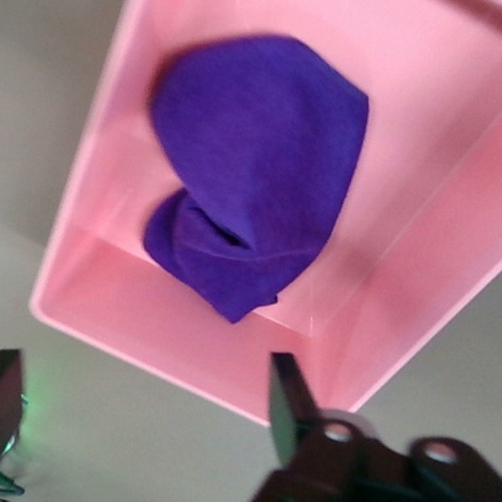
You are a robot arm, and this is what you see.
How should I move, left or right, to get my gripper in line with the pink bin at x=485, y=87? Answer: right
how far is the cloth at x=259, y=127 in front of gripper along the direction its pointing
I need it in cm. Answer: roughly 20.0 cm
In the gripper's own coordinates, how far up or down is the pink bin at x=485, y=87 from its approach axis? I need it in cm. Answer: up: 10.2 cm
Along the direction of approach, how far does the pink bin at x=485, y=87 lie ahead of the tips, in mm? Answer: roughly 179 mm
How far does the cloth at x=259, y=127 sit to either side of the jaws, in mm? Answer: right: 64 mm
